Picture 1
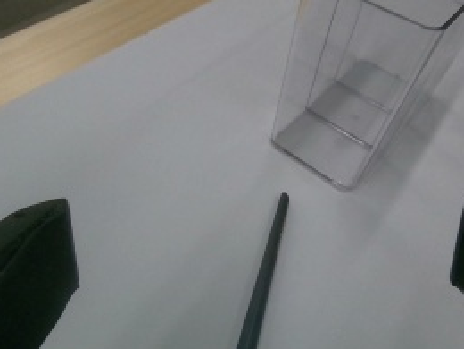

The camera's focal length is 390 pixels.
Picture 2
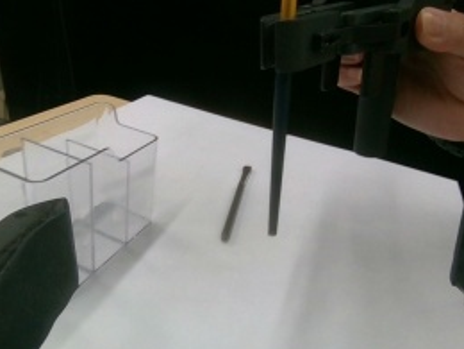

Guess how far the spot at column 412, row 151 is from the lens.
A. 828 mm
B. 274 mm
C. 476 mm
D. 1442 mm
A.
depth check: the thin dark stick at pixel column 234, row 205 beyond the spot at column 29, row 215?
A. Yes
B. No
A.
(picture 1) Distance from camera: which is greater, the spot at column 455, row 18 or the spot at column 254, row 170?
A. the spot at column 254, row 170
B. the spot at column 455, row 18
A.
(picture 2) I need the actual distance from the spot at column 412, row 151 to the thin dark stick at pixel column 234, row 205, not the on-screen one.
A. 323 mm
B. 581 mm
B.
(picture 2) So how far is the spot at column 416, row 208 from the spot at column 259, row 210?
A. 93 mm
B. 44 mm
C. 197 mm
C.
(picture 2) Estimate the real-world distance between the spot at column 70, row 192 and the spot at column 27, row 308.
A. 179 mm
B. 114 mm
A.
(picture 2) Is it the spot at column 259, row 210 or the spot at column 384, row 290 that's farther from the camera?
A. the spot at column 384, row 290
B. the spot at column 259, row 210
B.
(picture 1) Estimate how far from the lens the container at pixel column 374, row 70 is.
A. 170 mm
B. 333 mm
A.
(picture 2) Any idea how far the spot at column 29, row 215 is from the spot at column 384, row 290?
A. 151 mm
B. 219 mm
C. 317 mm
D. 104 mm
C.
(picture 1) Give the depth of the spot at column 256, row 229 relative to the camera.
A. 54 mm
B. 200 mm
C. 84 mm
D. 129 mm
B.
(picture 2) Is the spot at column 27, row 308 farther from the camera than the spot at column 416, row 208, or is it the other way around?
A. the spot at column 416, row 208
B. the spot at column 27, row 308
A.
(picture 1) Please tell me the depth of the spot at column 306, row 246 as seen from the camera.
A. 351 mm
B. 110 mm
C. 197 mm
C.
